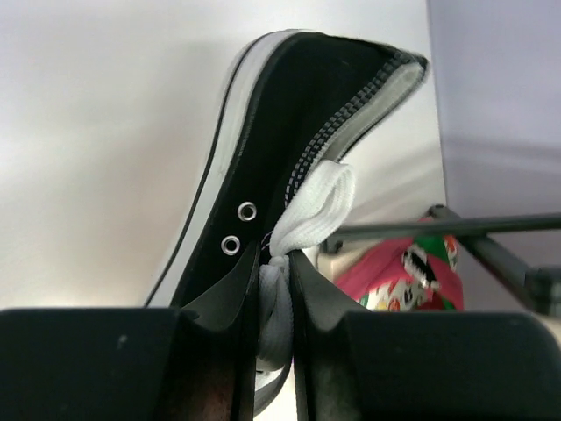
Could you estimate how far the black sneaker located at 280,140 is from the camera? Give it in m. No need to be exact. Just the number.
0.14
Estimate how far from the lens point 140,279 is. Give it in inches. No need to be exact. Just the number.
11
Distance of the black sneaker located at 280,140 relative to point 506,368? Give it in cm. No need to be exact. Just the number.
12
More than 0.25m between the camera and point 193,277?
No
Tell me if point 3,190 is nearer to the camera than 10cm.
No
